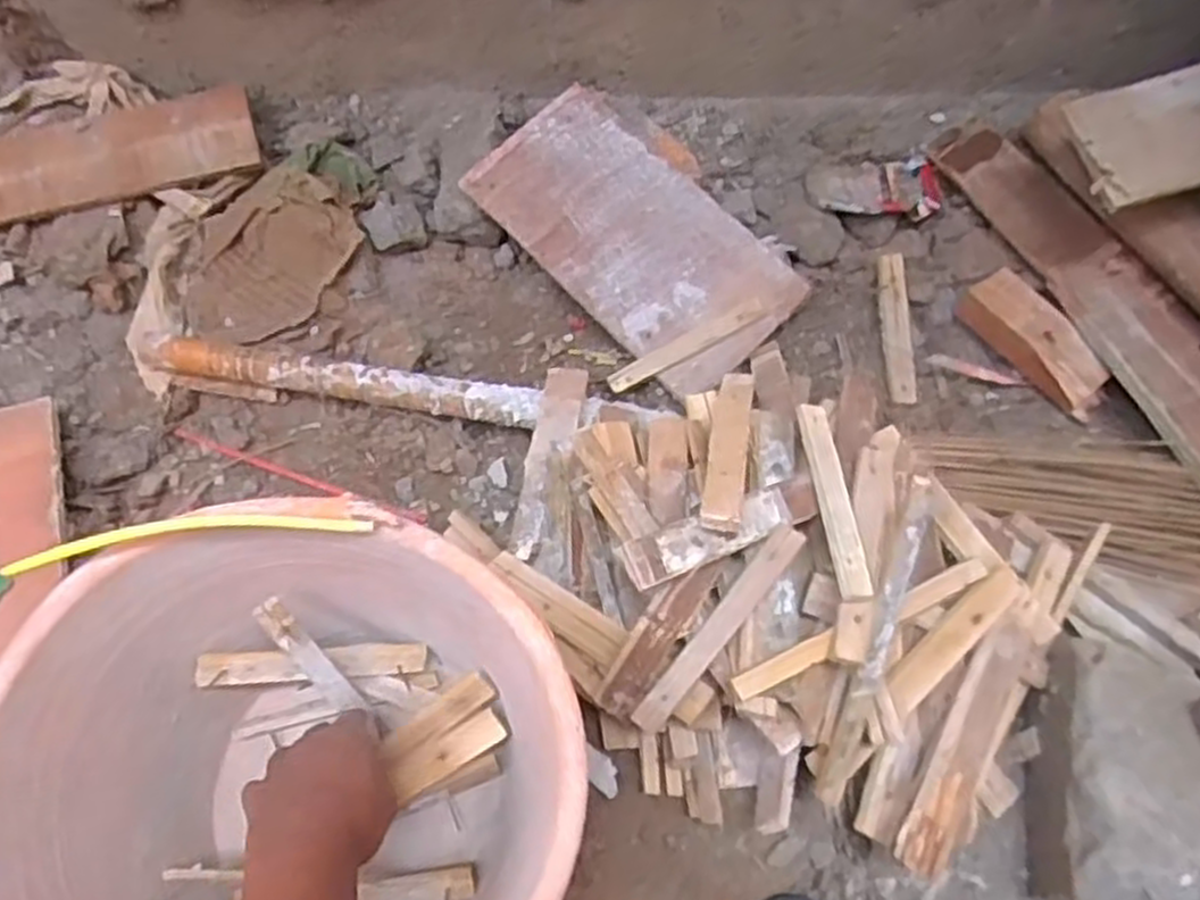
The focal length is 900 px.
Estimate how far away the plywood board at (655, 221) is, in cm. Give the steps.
Edge pixels: (525, 123), (753, 351)
Physical size ≈ 30.2 cm
Size in the image = √((753 − 525)² + (351 − 123)²) = 322 px
Depth = focal length × physical size / size in the image = 900 × 30.2 / 322 = 84.4 cm
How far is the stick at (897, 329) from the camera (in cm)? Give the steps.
Edge pixels: (887, 254), (903, 404)
Physical size ≈ 14.0 cm
Size in the image = √((903 − 887)² + (404 − 254)²) = 151 px
Depth = focal length × physical size / size in the image = 900 × 14.0 / 151 = 83.4 cm
